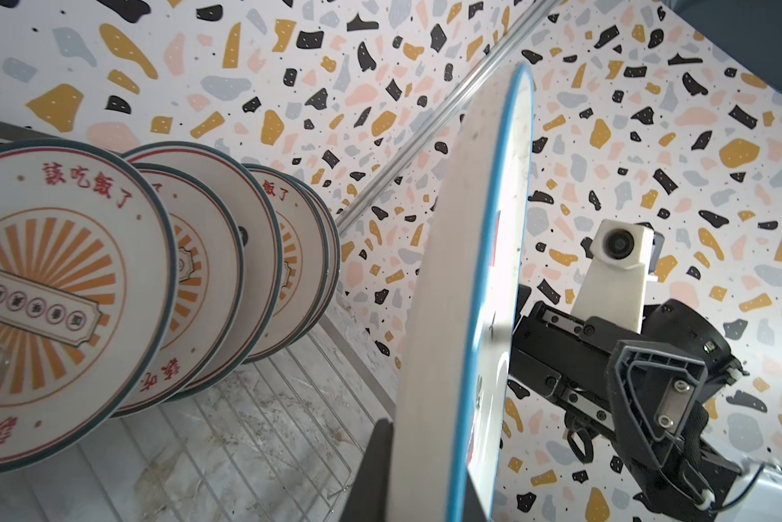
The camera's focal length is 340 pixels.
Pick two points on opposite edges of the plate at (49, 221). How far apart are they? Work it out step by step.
Real span ≈ 17.4 cm
Opposite edges: (53, 140), (53, 453)
Apparent span = 453 − 140 = 313 px
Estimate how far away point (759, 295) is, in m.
0.64
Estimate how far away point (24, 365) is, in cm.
19.6
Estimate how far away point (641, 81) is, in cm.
74.4
